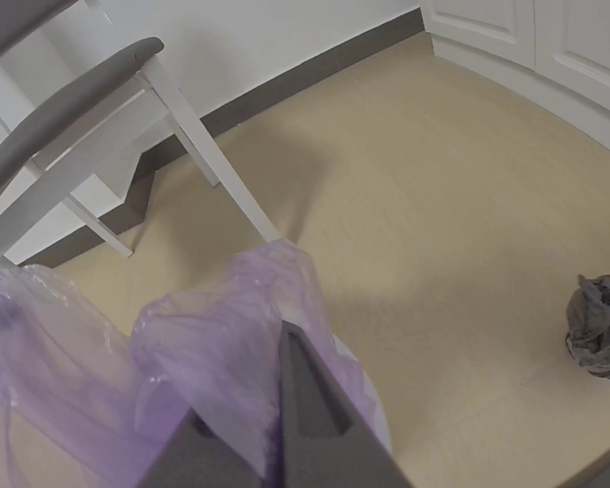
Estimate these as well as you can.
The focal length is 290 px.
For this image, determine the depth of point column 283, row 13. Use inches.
28.4 inches

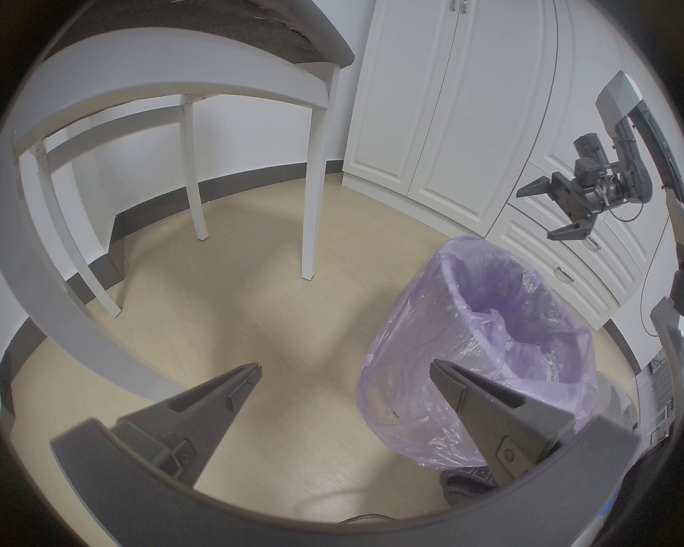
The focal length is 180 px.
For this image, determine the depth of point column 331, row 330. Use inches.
14.1 inches

